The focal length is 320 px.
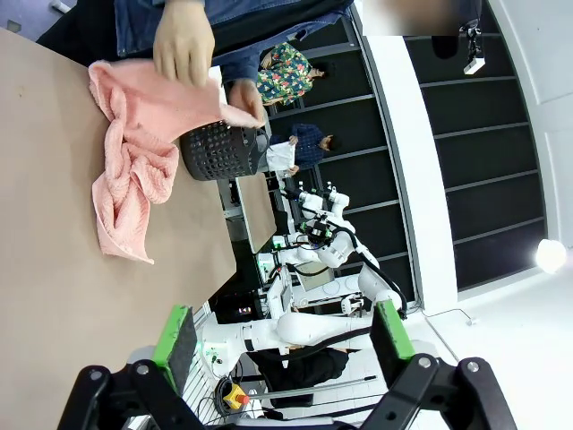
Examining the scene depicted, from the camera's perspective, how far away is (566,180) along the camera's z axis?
3102 mm

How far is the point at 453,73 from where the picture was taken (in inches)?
148.88

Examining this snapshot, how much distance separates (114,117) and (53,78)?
17.8 cm

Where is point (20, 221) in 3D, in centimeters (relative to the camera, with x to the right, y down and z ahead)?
(-35.3, 0.2, 32.9)

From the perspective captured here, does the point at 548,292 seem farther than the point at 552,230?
No

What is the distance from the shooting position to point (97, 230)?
1.656 ft

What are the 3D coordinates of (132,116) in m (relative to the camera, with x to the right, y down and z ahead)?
(-0.314, -0.211, 0.593)

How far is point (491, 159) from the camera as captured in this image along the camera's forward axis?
151.99 inches

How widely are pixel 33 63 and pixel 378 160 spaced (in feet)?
14.39

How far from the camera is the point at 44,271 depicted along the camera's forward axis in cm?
36.0

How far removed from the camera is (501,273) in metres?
4.02

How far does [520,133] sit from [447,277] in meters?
2.39

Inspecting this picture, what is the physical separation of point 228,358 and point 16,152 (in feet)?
3.17

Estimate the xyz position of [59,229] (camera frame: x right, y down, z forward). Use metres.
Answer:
(-0.340, 0.015, 0.407)

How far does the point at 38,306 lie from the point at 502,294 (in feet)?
15.98

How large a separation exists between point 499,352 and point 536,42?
382.4 cm

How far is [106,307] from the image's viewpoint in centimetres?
48.0

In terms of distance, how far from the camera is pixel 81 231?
46.0 centimetres

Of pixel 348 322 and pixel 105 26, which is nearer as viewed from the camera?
pixel 105 26

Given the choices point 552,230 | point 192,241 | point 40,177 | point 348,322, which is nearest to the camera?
point 40,177

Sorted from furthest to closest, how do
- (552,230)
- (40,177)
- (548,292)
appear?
(552,230), (548,292), (40,177)

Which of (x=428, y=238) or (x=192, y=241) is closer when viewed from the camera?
(x=192, y=241)

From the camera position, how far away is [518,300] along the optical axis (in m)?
3.42
